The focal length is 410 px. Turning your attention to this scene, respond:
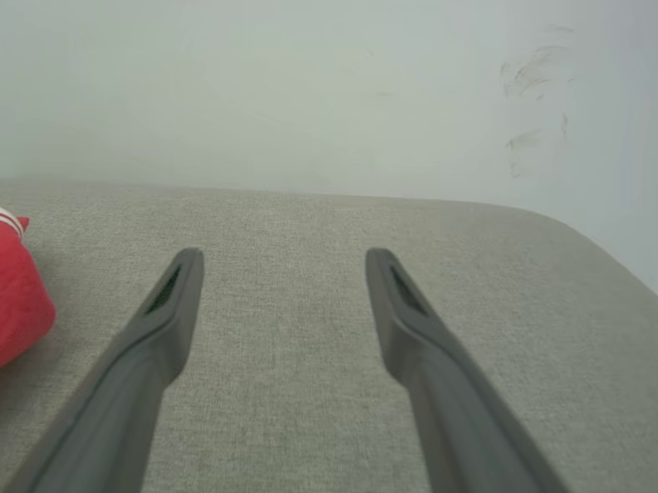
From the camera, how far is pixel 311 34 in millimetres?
492

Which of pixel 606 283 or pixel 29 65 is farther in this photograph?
pixel 29 65

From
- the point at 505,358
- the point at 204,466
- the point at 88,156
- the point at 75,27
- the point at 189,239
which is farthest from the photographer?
the point at 88,156

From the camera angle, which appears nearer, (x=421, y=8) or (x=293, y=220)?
(x=293, y=220)

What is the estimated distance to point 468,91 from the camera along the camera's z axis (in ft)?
1.82

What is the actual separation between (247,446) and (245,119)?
450mm

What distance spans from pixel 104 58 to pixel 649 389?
0.61 meters

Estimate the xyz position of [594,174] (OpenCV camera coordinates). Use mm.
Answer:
(395, -108, 644)

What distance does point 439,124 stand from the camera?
0.57m

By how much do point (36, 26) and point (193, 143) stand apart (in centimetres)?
23.6

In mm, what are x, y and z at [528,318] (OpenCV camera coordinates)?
(132, 48, 286)

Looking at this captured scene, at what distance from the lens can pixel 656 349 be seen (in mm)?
282

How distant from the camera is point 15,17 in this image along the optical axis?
1.430 feet

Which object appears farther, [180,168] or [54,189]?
[180,168]

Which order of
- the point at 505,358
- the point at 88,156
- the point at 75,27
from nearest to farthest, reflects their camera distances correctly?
the point at 505,358
the point at 75,27
the point at 88,156

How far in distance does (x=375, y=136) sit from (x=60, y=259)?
43.1 centimetres

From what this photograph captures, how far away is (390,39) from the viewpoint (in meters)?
0.51

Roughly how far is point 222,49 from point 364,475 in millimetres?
486

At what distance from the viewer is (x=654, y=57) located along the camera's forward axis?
560mm

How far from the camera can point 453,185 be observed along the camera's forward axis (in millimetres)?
624

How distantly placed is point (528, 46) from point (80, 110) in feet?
1.94

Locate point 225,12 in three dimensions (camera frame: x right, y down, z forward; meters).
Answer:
(-0.123, -0.283, 0.466)

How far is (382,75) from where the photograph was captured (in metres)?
0.53
